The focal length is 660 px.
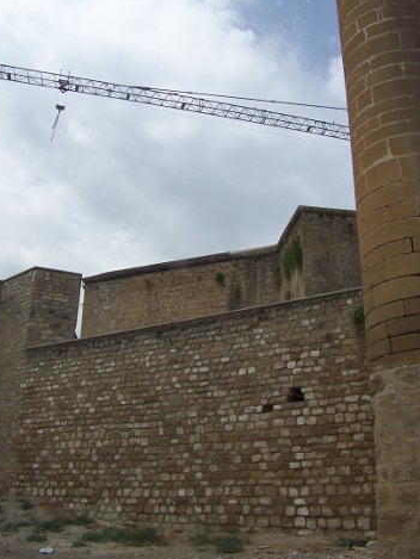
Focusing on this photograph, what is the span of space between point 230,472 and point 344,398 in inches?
103

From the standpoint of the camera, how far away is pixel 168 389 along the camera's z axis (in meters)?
14.2

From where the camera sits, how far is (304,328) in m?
12.8

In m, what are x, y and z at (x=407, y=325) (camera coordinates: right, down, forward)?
(1.68, 0.39, 5.65)

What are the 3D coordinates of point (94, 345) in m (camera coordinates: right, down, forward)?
(-2.83, 1.61, 16.04)

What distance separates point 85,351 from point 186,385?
11.5 ft

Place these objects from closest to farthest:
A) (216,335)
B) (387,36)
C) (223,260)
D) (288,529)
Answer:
(387,36), (288,529), (216,335), (223,260)

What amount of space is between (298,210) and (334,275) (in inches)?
86.0

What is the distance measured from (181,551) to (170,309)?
37.3 ft

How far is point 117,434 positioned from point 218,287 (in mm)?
7783

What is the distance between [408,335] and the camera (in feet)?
18.4

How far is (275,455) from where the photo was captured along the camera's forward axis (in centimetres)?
1214

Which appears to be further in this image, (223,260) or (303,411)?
(223,260)

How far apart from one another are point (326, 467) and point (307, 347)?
7.40ft

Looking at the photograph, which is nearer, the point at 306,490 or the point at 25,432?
the point at 306,490

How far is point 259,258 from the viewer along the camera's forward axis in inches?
840

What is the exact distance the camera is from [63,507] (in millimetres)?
14848

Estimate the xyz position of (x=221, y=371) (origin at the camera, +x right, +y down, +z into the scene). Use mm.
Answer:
(229, 1887, 13561)

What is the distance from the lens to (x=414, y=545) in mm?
5185

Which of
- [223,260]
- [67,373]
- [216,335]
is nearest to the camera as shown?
[216,335]

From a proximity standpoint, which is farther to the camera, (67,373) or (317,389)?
(67,373)

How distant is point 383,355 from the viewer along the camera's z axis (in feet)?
19.0

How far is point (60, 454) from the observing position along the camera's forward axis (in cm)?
1555
